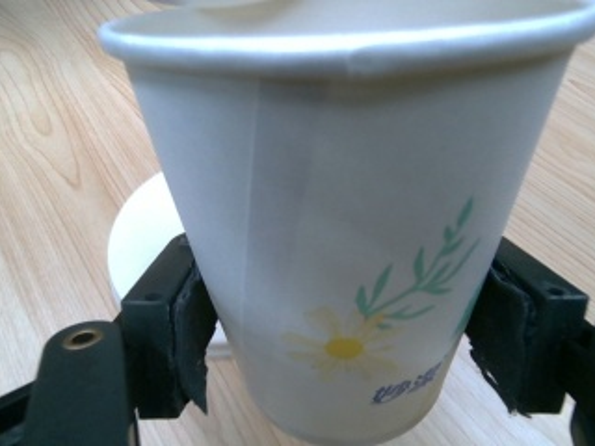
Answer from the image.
farther item, the surface at (361, 318) vs the surface at (594, 93) = The surface at (594, 93).
d_depth(the surface at (17, 19), the surface at (75, 342)) = 23.7 cm.
distance from camera to the surface at (452, 294) = 6.4 cm.
camera range to the surface at (519, 407) = 7.4 cm.
the surface at (547, 210) distance from viewpoint = 20.3 cm.
the surface at (17, 19) to the surface at (452, 294) dist = 37.3 cm.
